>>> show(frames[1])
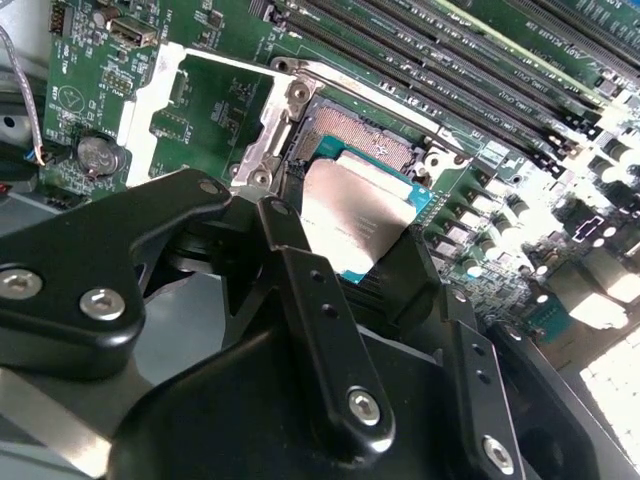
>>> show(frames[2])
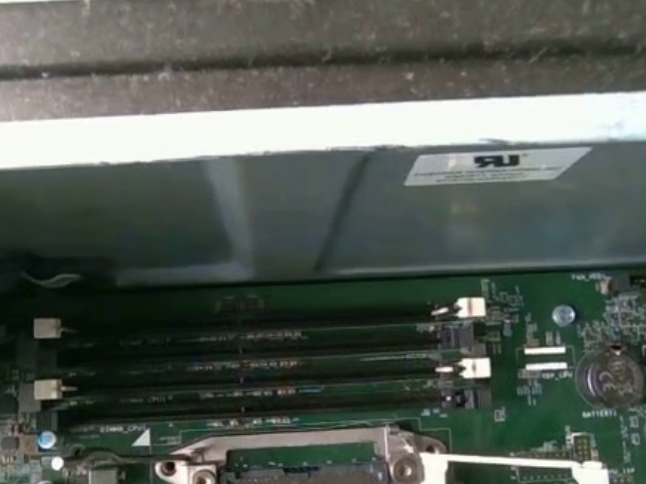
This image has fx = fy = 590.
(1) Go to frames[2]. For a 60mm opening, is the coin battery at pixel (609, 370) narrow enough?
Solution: Yes.
